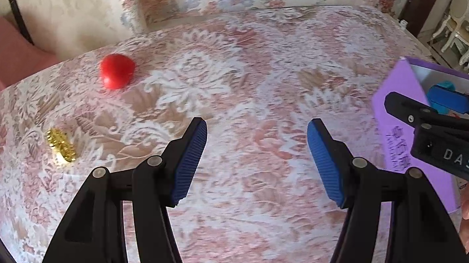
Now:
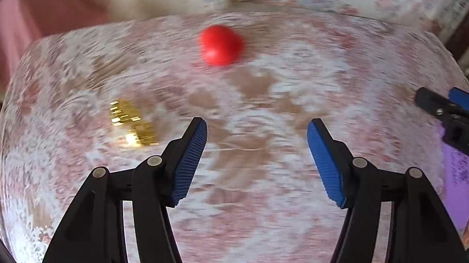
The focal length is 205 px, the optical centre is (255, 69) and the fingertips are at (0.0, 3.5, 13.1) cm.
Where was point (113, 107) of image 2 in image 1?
[48, 136]
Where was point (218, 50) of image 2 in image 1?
[109, 76]
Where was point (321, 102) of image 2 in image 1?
[205, 106]
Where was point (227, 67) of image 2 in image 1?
[124, 89]
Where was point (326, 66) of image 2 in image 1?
[217, 69]
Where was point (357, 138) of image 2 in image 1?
[244, 138]
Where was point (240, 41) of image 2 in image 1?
[133, 63]
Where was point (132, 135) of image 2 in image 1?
[60, 154]
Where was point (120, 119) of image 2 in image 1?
[53, 144]
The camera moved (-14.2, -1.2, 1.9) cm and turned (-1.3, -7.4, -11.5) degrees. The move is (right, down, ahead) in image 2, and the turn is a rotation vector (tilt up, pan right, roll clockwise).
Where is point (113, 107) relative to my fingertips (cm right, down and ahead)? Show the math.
Same point in image 1: (48, 136)
Lens distortion: too large to triangulate
Estimated depth ≈ 20.9 cm
Right of the camera ≈ -17.9 cm
Down from the camera ≈ 4.9 cm
From the fingertips = (right, down, depth) - fingertips = (-17.9, 4.9, 20.9) - (0.0, 3.5, 13.1) = (-17.9, 1.4, 7.8) cm
If I closed now, would that point be between the fingertips? no
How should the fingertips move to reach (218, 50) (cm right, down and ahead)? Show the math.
Same point in image 1: (109, 76)
Lens distortion: too large to triangulate
Estimated depth ≈ 27.6 cm
Right of the camera ≈ -5.2 cm
Down from the camera ≈ -2.6 cm
From the fingertips = (right, down, depth) - fingertips = (-5.2, -2.6, 27.6) - (0.0, 3.5, 13.1) = (-5.2, -6.1, 14.5) cm
If I closed now, would that point be between the fingertips? no
